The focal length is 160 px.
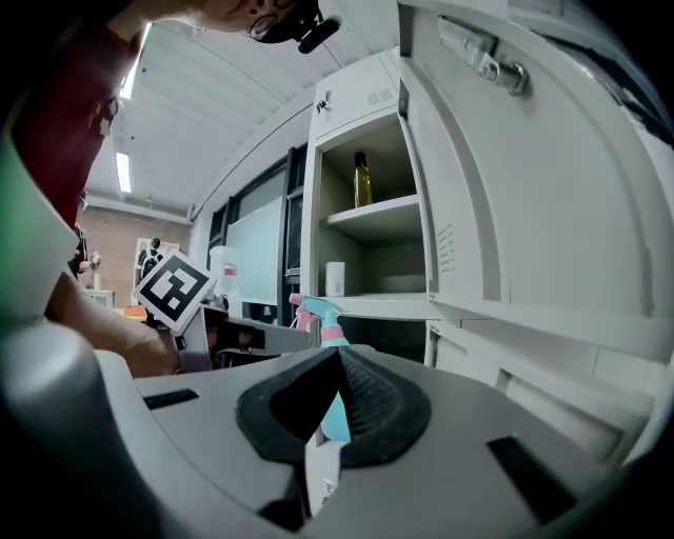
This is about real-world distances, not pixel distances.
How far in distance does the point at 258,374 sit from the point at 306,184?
0.429 m

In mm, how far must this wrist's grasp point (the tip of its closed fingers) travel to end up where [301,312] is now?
112

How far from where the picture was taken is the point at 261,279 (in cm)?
175.7

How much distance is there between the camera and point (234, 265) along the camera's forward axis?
1341 mm

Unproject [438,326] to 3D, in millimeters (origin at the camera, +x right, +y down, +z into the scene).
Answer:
(139, 82, 191)

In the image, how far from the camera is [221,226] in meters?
2.797

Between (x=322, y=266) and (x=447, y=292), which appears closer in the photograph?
(x=447, y=292)

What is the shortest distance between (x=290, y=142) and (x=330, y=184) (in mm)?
1709

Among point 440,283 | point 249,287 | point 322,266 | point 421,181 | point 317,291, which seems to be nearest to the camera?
point 440,283

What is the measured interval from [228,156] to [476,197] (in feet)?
9.932

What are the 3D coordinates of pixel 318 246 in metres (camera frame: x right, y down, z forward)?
(-0.046, -0.050, 0.382)

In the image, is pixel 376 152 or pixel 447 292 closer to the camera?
pixel 447 292

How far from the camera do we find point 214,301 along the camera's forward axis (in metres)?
0.132

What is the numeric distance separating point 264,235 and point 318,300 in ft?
6.041

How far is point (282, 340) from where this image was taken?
0.524 feet

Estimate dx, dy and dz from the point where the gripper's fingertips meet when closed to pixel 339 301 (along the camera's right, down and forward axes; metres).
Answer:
(0.011, 0.015, 0.205)

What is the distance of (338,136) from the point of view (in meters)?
0.361

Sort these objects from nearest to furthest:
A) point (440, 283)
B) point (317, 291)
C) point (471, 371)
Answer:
point (471, 371), point (440, 283), point (317, 291)

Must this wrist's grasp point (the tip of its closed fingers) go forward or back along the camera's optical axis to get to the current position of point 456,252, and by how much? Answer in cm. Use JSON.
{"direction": "forward", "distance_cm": 5.5}

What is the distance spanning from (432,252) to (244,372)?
0.268 m

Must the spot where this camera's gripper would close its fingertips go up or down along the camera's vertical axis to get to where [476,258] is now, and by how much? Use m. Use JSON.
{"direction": "up", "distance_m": 0.061}

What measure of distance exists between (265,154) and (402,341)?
2.395 m

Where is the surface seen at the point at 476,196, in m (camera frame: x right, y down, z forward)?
(0.116, -0.059, 0.101)

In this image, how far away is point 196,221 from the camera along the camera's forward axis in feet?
9.844

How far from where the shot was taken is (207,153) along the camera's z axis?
1.694 m

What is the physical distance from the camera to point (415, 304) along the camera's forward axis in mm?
237

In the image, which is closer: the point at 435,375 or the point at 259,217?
the point at 435,375
